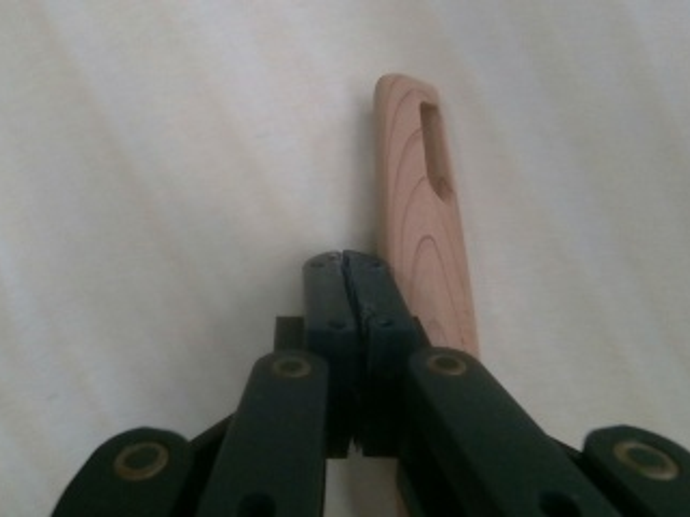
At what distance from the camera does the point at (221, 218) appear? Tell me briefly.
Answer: 11.1 cm, roughly.
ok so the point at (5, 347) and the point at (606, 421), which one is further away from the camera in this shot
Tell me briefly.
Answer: That would be the point at (606, 421).
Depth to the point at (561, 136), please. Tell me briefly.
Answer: 12.3 cm.
